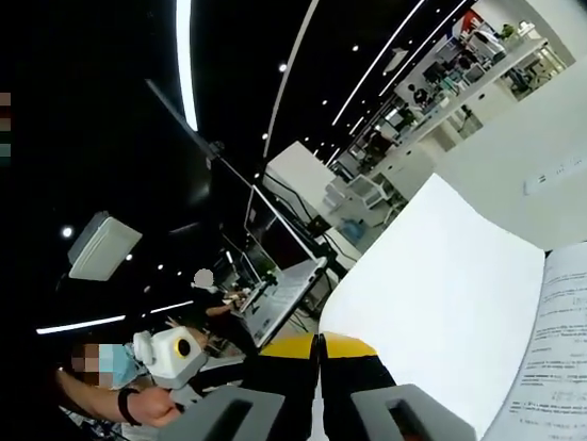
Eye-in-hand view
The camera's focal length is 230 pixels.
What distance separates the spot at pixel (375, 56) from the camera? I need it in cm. 386.2 cm.
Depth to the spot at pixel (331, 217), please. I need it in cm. 437.4 cm.
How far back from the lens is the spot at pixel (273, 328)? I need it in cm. 44.3 cm.
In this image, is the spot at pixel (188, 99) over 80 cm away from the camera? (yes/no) Yes.
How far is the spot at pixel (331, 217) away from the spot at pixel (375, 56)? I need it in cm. 387.8 cm.
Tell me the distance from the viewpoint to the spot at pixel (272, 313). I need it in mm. 526 mm.
